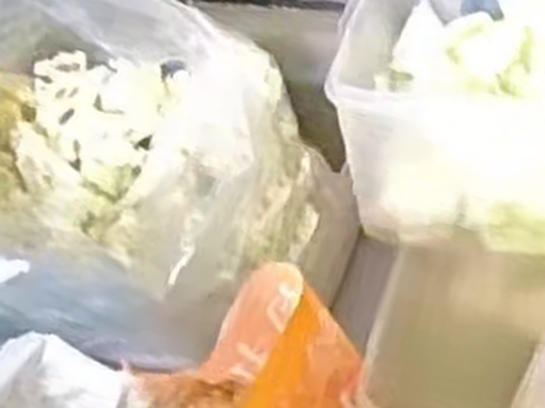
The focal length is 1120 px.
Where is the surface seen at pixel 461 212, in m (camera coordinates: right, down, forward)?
(0.101, 0.005, 0.592)

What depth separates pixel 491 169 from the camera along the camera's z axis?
0.61m

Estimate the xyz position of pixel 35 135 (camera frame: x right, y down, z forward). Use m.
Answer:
(-0.164, -0.048, 0.820)

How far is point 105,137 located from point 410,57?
0.755 ft

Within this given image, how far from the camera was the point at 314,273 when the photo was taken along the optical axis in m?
0.68

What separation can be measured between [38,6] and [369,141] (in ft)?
0.90

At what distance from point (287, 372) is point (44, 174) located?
0.38 metres

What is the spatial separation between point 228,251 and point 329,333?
137 mm

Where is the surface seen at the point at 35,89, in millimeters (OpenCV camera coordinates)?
(-167, -82, 832)

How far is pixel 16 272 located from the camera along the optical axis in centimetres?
64.1

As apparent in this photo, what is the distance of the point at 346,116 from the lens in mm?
573

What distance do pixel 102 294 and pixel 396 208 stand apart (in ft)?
0.54

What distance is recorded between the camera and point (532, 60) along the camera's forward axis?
0.67m

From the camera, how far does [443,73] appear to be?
664 millimetres

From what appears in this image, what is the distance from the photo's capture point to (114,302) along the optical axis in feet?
2.03

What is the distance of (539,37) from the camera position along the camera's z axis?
2.239 feet

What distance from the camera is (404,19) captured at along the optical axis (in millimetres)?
690

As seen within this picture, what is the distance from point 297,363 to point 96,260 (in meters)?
0.19
